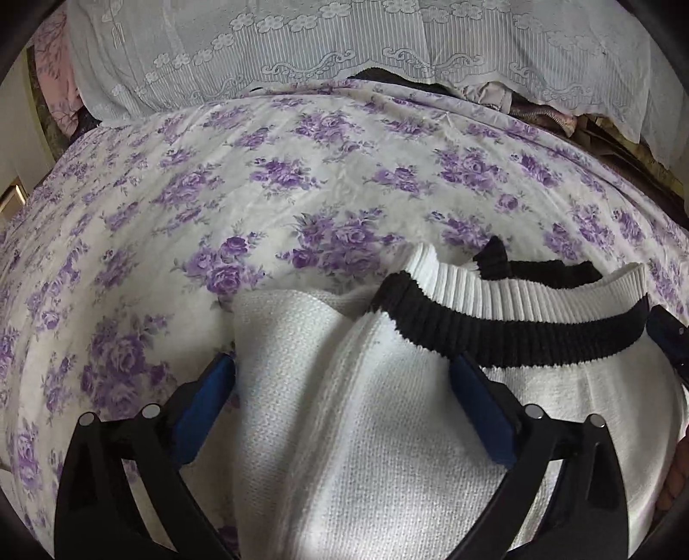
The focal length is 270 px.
line length the point at (171, 309) to the point at (390, 185) (m): 0.19
farthest of the point at (531, 104) and the point at (432, 263): point at (531, 104)
the point at (559, 279) or the point at (390, 185) farther away: point at (390, 185)
distance camera to the point at (171, 309) (m): 0.13
depth of the point at (211, 494) (m): 0.08
the point at (211, 494) → the point at (262, 473) length (m): 0.05
